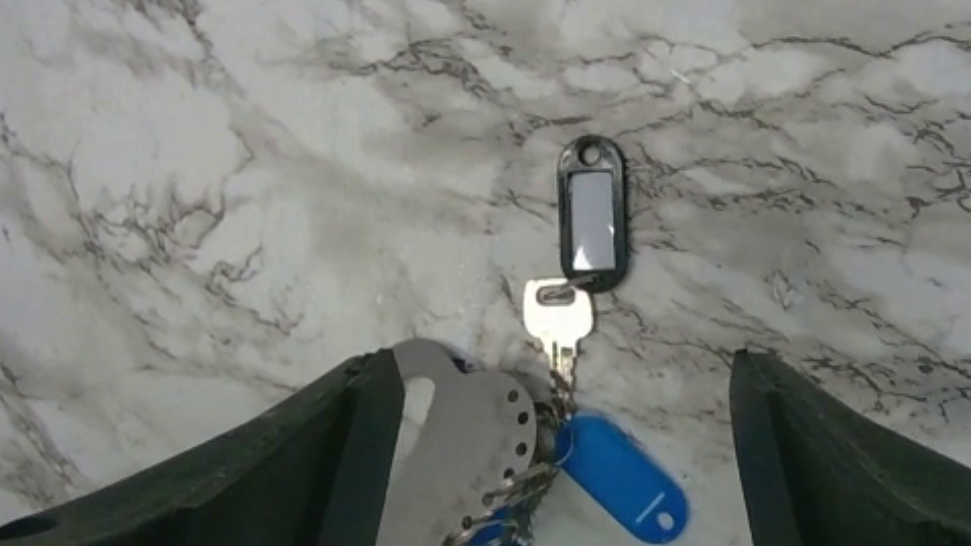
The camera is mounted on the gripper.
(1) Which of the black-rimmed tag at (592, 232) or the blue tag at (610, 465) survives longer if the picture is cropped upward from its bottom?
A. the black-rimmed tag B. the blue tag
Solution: A
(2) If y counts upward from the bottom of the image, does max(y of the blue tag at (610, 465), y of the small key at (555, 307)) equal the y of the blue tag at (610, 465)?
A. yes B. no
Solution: B
